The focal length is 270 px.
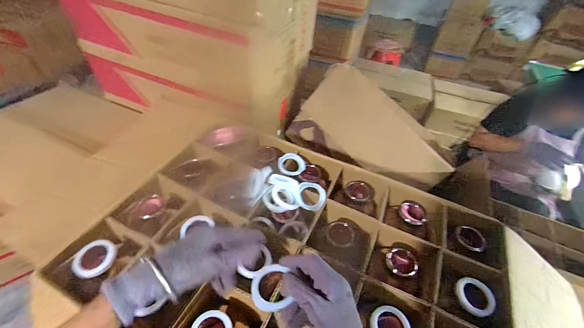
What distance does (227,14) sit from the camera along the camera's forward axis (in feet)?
2.483

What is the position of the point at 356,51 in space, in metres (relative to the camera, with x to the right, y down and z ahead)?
(0.495, -0.862, 2.029)

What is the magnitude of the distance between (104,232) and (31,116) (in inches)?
33.10

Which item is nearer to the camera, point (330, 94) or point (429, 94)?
point (330, 94)

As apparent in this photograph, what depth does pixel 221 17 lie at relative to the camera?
76.1 centimetres

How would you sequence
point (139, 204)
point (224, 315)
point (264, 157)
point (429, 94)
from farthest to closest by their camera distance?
point (429, 94)
point (264, 157)
point (139, 204)
point (224, 315)

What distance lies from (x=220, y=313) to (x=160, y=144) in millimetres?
543

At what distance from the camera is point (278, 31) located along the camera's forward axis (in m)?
0.779

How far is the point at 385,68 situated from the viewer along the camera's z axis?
218.8cm

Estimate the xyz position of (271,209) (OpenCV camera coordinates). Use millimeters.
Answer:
(-40, 89, 520)

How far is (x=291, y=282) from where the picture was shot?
0.333 m

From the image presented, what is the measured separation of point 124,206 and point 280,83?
60.1 centimetres

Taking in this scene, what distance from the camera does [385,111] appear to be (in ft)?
3.412

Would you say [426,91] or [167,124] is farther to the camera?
[426,91]

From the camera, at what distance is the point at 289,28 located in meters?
0.803

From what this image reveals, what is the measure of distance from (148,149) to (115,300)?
0.574m

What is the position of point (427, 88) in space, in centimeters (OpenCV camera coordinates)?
(99.1, -55.2, 194.0)

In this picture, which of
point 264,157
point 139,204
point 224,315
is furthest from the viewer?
point 264,157

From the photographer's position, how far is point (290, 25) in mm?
797

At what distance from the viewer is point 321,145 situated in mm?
1047

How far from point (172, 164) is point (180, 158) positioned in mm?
22

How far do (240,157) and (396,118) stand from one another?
26.22 inches

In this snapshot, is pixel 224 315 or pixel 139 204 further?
pixel 139 204
